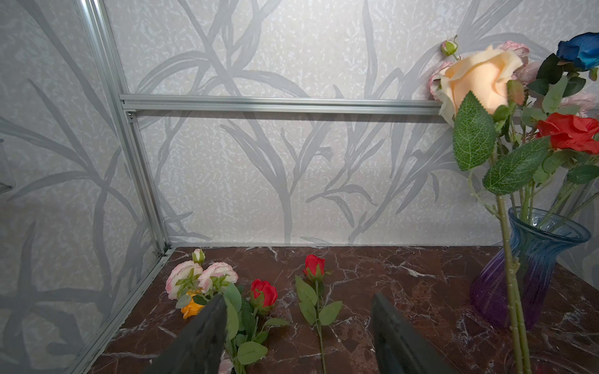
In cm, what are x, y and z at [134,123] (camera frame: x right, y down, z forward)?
(-40.9, -14.7, 52.5)

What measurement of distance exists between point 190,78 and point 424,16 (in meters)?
0.545

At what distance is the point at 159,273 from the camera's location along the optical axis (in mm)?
545

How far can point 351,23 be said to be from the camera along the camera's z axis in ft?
1.518

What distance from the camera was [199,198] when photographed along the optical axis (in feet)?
2.034

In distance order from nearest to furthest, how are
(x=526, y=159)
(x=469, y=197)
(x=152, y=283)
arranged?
1. (x=526, y=159)
2. (x=152, y=283)
3. (x=469, y=197)

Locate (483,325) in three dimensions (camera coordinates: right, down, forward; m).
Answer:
(0.385, 0.272, 0.436)

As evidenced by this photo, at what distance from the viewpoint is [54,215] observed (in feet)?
1.264

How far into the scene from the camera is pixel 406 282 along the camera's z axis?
0.531 m

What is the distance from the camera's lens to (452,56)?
1.576 ft

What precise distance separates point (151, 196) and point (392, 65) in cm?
70.9

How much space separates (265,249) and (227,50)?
0.495 m

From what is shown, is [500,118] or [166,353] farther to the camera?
[500,118]

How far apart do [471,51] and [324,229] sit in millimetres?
555

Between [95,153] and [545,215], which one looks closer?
[545,215]

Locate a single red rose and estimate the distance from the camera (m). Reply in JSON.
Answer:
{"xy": [314, 265], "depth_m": 0.517}

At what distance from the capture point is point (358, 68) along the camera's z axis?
497 millimetres

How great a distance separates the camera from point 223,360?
322 millimetres
